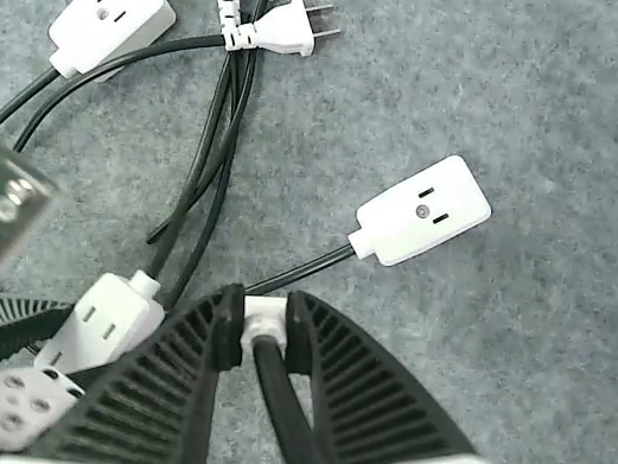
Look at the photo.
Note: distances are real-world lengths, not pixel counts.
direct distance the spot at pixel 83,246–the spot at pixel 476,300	179 mm
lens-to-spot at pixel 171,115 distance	256 mm
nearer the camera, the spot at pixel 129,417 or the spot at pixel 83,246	the spot at pixel 129,417
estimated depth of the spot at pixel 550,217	244 mm
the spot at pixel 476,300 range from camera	242 mm
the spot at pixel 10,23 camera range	266 mm
